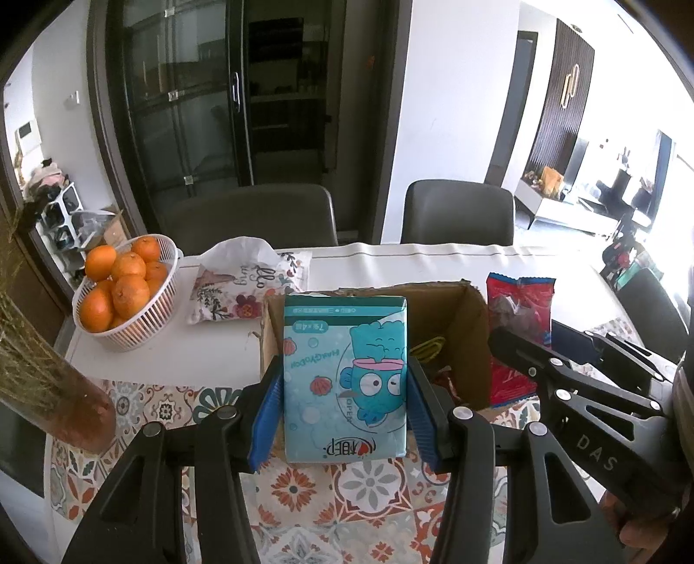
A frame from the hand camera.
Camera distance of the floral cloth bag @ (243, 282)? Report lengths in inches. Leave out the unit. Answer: 15.5
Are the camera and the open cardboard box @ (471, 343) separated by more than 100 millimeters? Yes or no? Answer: yes
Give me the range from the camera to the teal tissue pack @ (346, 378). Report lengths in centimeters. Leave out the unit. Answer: 10.1
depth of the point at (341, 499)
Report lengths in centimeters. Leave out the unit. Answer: 25.1
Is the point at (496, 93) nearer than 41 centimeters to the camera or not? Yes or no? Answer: no
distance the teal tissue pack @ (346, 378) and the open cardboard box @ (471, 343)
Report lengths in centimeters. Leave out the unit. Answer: 25.0
